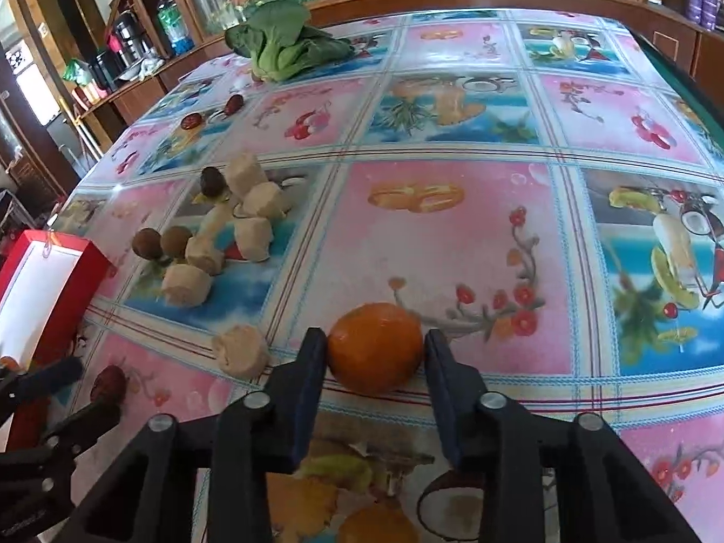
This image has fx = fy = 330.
The breadth of the orange at (376, 348) is about 1.3 inches.
The tablecloth at (432, 232) and the orange at (376, 348) sit about 3.1 inches from each other.
Comparing how far the leafy green vegetable at (282, 40) and the tablecloth at (432, 232) are from the camera, the nearer is the tablecloth.
Between the orange at (376, 348) and the pale peeled chunk at (241, 351), the one that comes first in depth is the orange.
